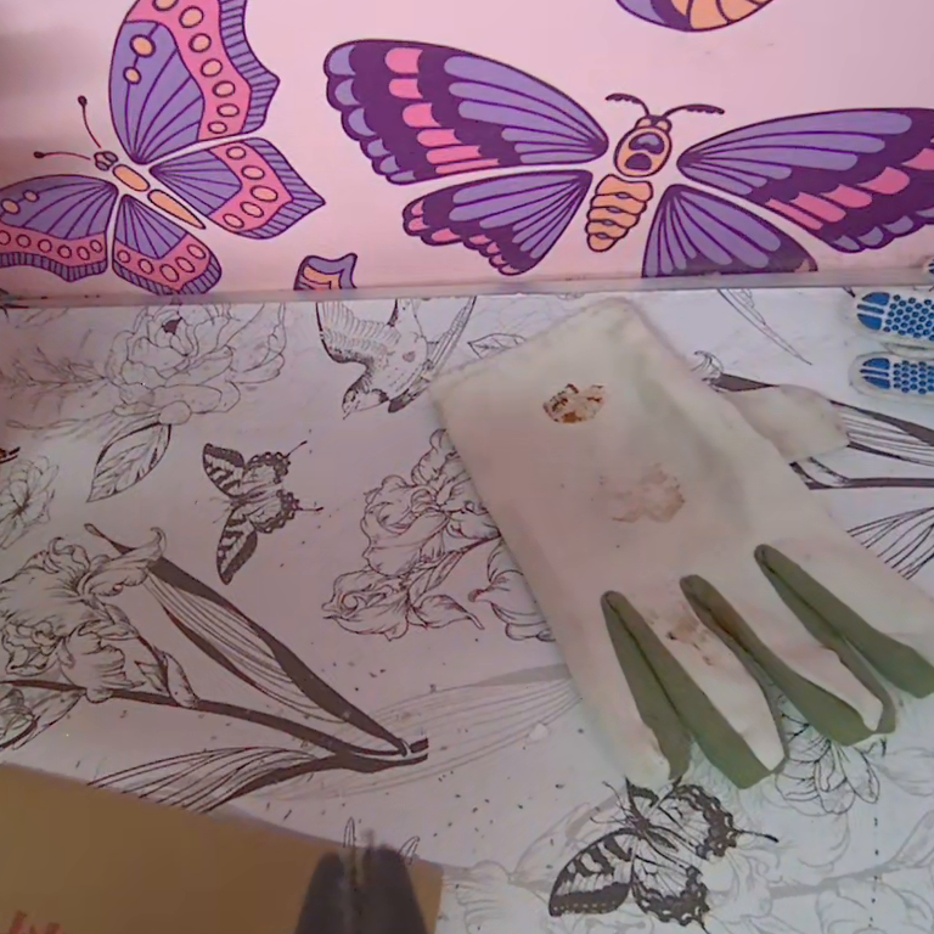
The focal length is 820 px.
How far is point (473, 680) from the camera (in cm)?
39.3
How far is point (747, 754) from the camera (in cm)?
33.5
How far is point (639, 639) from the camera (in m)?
0.373
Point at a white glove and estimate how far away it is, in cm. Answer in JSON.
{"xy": [704, 588], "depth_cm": 37.9}
